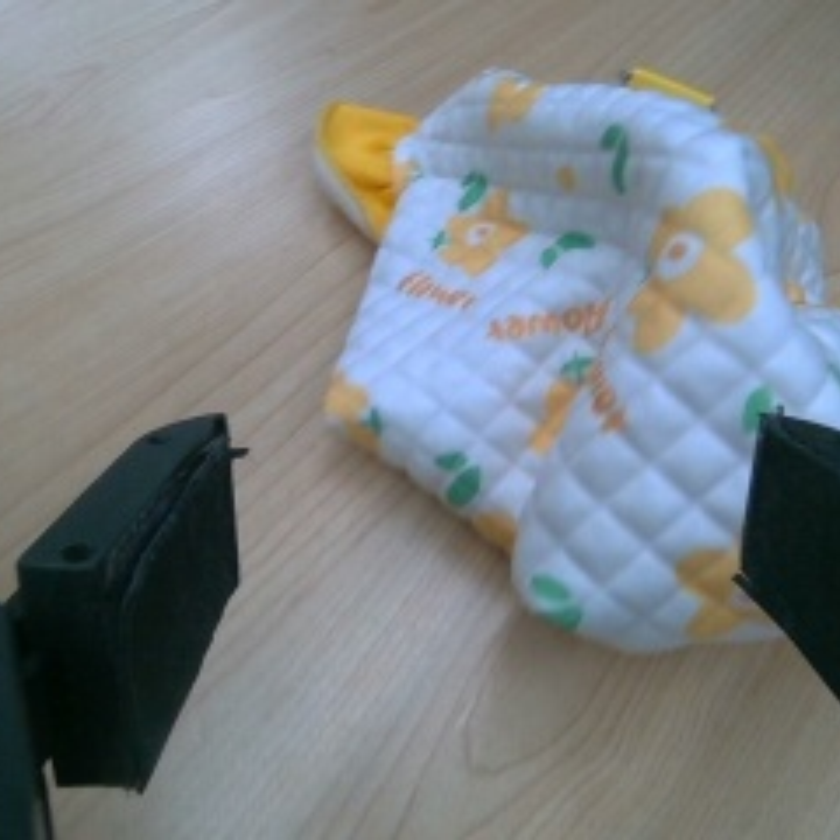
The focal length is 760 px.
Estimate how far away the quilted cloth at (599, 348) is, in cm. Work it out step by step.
Real span ≈ 13.6 cm
Endpoints: (592, 86), (608, 642)
Span in pixels = √((608 − 592)² + (642 − 86)²) = 556 px
Depth = focal length × real span ÷ span in pixels = 760 × 13.6 ÷ 556 = 18.6 cm
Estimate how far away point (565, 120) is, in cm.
19.5
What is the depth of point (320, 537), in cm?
19.7
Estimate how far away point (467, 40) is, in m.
0.326
